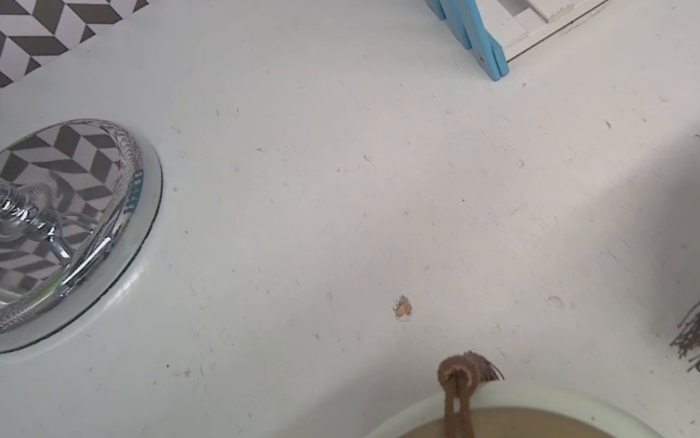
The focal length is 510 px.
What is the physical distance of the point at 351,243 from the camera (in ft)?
0.950

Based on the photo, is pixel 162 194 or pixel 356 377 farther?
pixel 162 194

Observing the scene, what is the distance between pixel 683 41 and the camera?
0.843 feet

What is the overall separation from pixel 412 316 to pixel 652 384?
0.372 ft

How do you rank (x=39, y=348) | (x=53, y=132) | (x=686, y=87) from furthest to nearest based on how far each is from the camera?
(x=53, y=132), (x=39, y=348), (x=686, y=87)

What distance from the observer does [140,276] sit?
341mm

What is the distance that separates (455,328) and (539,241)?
0.059m

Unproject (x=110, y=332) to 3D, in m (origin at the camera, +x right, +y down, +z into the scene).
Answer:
(-0.127, 0.059, 0.331)

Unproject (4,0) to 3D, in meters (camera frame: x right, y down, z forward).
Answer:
(-0.259, -0.162, 0.470)

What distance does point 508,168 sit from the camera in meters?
0.268

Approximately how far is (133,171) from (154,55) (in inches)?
5.25

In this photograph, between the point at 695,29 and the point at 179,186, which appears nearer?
the point at 695,29

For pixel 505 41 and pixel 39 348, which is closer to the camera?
pixel 505 41

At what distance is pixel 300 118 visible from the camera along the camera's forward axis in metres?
0.351

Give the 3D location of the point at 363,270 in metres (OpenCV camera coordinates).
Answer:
(0.011, 0.026, 0.278)

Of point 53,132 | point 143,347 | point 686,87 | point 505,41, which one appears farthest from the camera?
point 53,132

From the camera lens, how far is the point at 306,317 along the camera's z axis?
0.280 metres

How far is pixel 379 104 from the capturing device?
12.93 inches

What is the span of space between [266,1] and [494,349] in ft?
1.069

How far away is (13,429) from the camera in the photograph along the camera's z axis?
12.84 inches

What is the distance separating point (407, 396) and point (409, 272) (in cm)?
5.7

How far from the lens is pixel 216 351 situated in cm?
29.5

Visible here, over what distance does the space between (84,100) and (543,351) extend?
39.2cm
